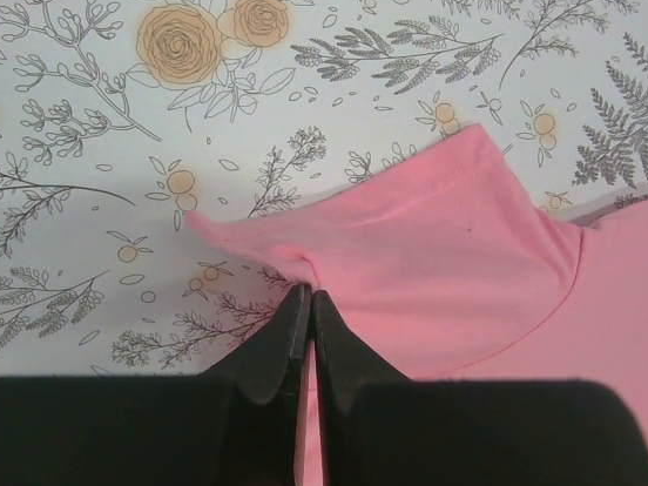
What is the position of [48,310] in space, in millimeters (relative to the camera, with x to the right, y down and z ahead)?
(-128, 31, 210)

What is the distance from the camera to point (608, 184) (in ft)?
0.85

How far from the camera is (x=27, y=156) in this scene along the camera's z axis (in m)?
0.21

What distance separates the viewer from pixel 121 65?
212mm

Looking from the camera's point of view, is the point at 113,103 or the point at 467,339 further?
the point at 467,339

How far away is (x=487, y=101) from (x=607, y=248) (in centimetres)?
10.5

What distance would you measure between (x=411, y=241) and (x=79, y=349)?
6.67 inches

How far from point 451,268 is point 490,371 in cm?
6.1

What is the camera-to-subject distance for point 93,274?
213mm

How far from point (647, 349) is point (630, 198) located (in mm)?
87

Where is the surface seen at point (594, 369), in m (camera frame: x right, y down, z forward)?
(0.152, 0.071, 0.260)

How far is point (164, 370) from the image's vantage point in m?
0.22

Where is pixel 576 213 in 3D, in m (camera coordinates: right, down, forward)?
(0.141, -0.017, 0.257)

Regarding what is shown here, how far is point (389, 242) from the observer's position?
9.20 inches

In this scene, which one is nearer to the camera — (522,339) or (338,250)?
(338,250)

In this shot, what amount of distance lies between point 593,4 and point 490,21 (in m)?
0.06

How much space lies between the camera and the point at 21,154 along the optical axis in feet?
0.67

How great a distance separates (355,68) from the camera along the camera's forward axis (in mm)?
232

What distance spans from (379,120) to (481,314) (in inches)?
4.44

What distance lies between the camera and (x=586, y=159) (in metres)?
0.26
